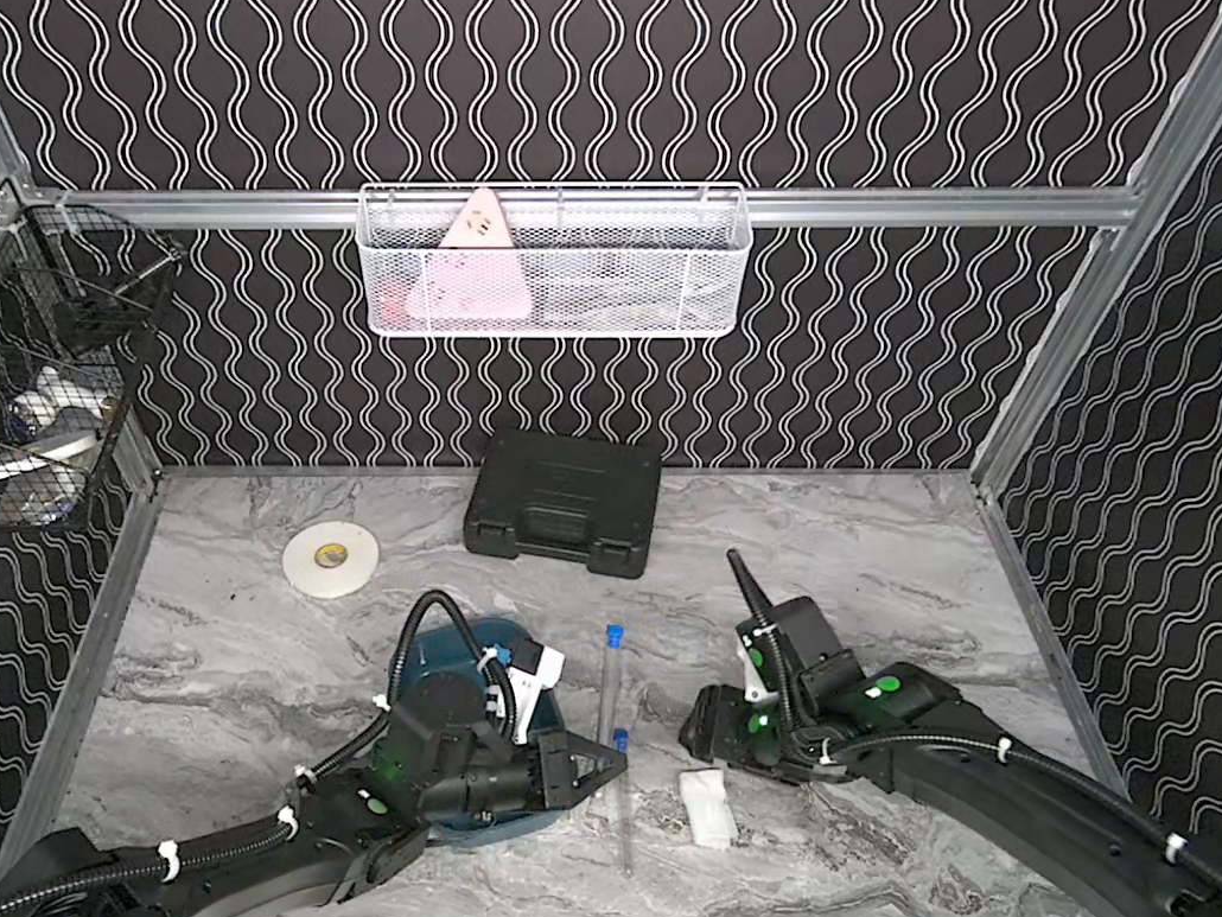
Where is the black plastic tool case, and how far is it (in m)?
(593, 503), 1.131 m
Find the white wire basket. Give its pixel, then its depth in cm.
(440, 260), 92.4 cm
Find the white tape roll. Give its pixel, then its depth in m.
(329, 559), 1.135 m
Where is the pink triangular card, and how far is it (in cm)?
(477, 274), 88.0 cm
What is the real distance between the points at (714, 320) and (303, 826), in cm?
65.1
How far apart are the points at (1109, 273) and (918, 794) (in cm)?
74.6
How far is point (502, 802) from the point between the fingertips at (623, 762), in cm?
12.8
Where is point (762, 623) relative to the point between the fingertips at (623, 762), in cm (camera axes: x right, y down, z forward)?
9.1, -13.1, -11.8
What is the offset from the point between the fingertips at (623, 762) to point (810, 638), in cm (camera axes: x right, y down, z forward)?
12.7, -11.9, -11.8
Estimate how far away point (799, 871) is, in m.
0.889
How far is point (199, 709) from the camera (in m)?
1.002
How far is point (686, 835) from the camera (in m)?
0.902
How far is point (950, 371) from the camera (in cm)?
114.3
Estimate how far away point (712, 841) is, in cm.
90.2
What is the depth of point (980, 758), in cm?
54.3
